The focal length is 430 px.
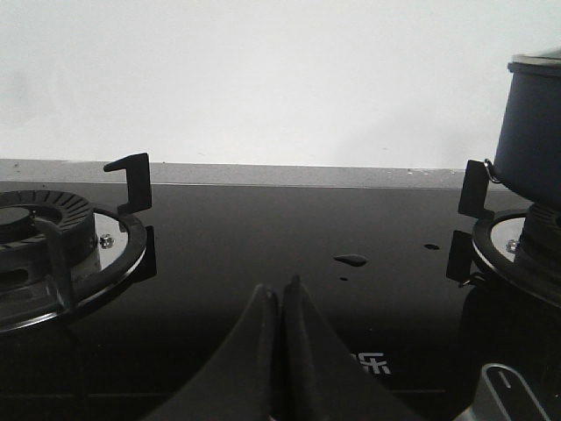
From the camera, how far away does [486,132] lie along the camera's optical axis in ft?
1.88

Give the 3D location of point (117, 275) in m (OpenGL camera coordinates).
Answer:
(-0.111, -0.058, -0.294)

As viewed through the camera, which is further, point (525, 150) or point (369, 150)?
point (369, 150)

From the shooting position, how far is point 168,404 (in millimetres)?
58

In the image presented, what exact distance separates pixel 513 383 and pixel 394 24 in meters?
0.44

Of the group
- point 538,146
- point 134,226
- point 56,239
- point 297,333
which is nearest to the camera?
point 297,333

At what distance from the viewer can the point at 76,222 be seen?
30.0 cm

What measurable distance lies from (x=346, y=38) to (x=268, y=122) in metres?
0.14

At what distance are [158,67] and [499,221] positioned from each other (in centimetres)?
40.8

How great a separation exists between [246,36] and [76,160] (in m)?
0.27

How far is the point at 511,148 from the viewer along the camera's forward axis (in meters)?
0.30

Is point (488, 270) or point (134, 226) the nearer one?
point (488, 270)

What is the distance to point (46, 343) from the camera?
238 millimetres

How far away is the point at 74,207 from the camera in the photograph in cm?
32.4

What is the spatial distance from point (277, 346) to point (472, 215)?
13.84 inches

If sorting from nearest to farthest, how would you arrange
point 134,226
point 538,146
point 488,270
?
point 538,146
point 488,270
point 134,226

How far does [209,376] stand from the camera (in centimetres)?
6.5

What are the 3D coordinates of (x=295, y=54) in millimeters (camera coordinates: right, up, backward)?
(18, 167, -527)

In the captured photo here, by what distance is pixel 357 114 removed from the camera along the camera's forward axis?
0.56 meters

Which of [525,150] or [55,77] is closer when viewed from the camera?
[525,150]

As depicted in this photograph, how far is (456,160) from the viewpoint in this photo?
58.6cm

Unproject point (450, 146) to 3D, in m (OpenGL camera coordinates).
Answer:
(0.228, 0.059, -0.579)

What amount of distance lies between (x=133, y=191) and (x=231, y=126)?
0.681 feet
